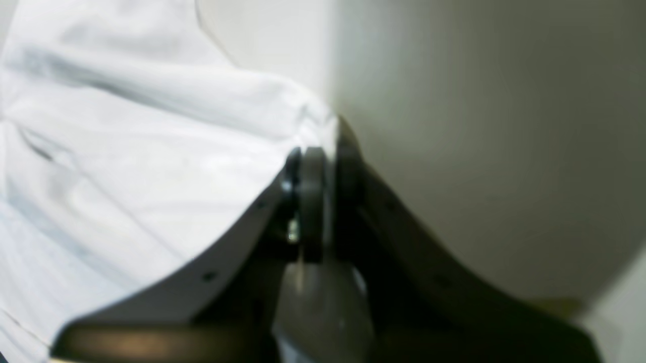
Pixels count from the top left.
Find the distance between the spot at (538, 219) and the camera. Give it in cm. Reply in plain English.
The spot at (538, 219) lies at roughly 10.0 cm from the camera.
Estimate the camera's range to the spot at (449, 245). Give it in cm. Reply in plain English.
The range from the camera to the spot at (449, 245) is 11.2 cm.
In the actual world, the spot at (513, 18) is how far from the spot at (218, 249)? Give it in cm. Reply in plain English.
The 3D distance between the spot at (513, 18) and the spot at (218, 249) comes to 12.3 cm.
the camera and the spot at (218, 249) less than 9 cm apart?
yes
